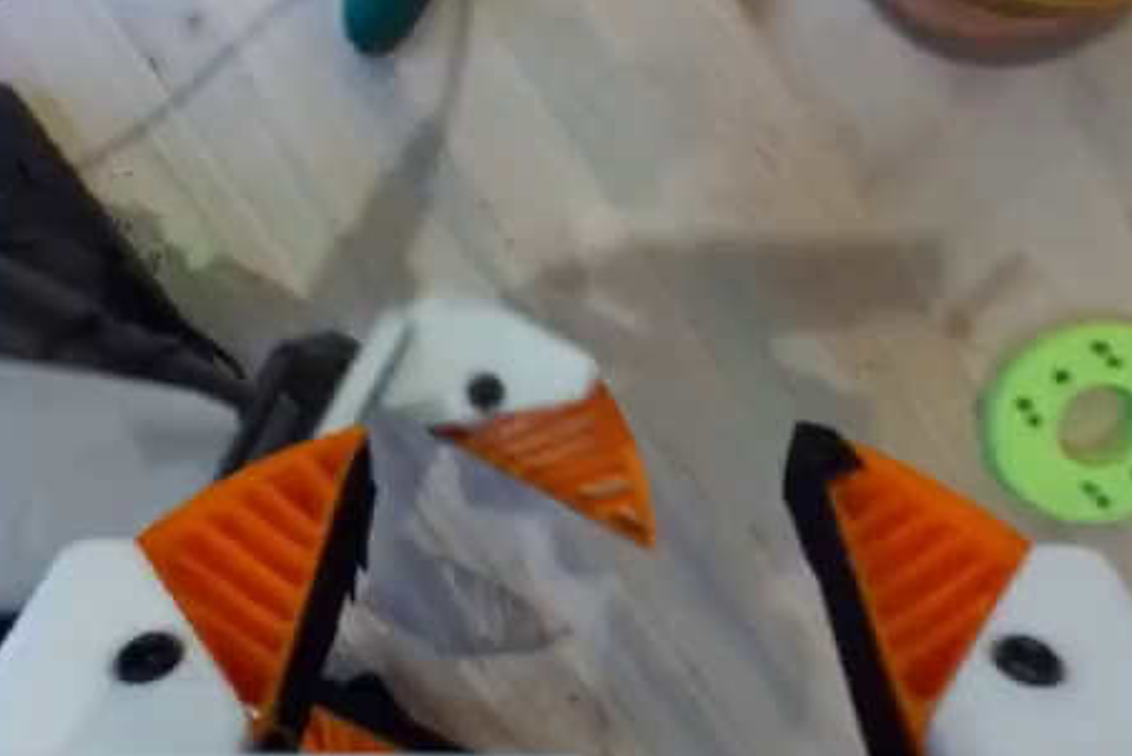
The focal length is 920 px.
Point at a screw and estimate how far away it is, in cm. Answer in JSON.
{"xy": [1025, 659], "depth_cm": 10.5}
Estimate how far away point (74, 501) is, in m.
0.21
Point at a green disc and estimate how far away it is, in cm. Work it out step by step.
Position in the image: (1098, 480)
Endpoints: (1094, 322), (1094, 521)
Apparent span = 521 − 322 = 199 px
Real span ≈ 8.6 cm
Depth = focal length × real span ÷ apparent span = 920 × 8.6 ÷ 199 = 39.8 cm
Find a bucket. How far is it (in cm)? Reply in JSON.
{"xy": [987, 18], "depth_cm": 34.0}
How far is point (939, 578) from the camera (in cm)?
12.0
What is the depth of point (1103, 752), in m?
0.09
